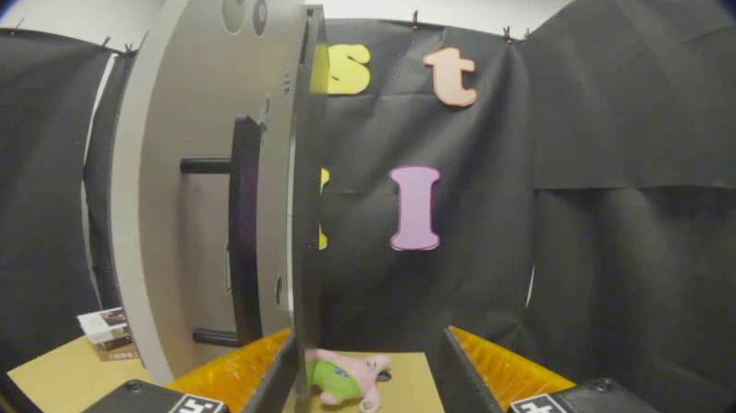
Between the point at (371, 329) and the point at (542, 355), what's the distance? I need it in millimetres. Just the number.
654
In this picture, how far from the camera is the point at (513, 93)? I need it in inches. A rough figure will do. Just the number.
38
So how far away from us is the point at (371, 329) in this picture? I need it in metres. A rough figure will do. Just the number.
1.04
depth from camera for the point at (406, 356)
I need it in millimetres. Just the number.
845
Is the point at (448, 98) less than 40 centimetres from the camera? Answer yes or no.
no
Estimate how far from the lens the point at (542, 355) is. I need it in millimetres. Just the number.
820
